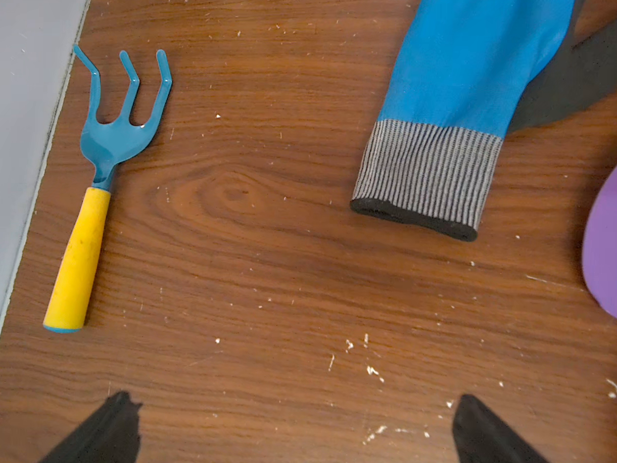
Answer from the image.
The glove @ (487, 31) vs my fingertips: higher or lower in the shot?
In the shot, the glove @ (487, 31) appears higher than the fingertips.
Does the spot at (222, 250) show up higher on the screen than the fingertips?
Yes.
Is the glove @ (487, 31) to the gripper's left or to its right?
From what I can see, right.
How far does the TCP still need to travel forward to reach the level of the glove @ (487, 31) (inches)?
Approx. 7.2 inches.
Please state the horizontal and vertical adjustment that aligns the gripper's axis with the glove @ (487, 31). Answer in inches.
The gripper should go 5.0 inches to the right and 3.2 inches up.
